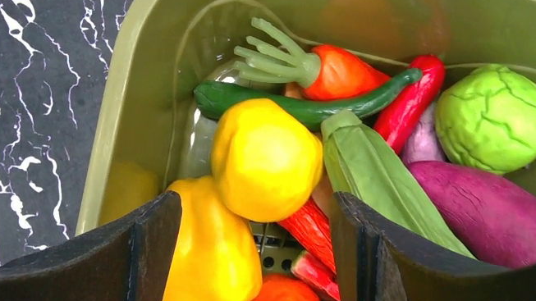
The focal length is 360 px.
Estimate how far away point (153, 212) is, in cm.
11.6
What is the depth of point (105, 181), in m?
0.137
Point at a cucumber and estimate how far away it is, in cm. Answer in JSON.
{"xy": [216, 95], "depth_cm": 25.9}
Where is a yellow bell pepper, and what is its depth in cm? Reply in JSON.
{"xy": [267, 149], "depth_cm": 18.8}
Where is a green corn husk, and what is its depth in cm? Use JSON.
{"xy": [368, 173], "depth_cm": 19.3}
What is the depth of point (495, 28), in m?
0.198
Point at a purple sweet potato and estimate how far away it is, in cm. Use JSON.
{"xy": [513, 231], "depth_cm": 18.9}
